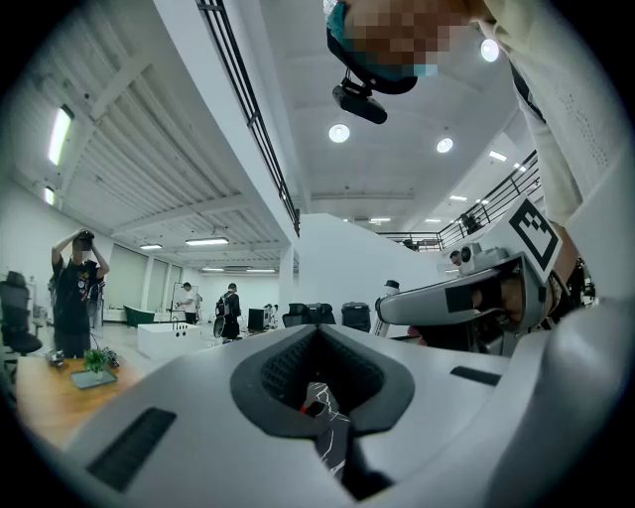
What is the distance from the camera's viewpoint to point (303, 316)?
214.1cm

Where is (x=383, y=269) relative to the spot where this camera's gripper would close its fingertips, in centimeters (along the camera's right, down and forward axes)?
(177.2, 38.6, 372.2)

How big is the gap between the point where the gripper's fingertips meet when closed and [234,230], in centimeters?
367.6

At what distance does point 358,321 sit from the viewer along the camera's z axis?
9.228 ft

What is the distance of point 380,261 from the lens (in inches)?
153.15

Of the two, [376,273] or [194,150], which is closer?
[194,150]

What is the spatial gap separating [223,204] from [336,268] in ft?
9.57

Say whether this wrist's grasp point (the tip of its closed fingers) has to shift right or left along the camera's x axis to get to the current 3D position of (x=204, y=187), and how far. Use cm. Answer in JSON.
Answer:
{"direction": "left", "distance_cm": 164.8}

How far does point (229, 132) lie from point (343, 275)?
357.5 cm

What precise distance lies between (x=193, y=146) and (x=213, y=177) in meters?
0.52

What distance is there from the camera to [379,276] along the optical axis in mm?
3783

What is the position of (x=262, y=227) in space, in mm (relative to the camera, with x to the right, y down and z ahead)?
(-1199, -557, 3147)

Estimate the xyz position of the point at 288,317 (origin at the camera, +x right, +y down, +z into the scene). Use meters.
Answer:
(-0.402, 0.887, 1.966)

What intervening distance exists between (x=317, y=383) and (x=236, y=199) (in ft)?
7.77

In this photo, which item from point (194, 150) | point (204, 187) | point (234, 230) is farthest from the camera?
point (234, 230)

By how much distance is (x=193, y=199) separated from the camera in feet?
6.63

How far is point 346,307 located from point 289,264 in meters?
1.54

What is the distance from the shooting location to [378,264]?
3.87m

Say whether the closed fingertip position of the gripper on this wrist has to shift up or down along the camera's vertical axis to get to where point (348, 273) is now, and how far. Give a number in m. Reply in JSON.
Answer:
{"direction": "down", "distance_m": 0.474}

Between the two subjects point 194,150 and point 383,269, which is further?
point 383,269

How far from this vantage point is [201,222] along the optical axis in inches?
106.34

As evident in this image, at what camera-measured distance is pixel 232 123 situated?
3.336ft

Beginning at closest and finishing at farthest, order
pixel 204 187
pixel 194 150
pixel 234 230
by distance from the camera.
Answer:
pixel 194 150 → pixel 204 187 → pixel 234 230

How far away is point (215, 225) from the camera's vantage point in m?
2.90

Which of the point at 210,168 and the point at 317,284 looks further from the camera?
the point at 317,284

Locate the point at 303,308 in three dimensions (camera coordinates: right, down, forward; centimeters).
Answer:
(-21.7, 84.4, 221.4)

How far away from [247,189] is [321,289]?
2872 mm
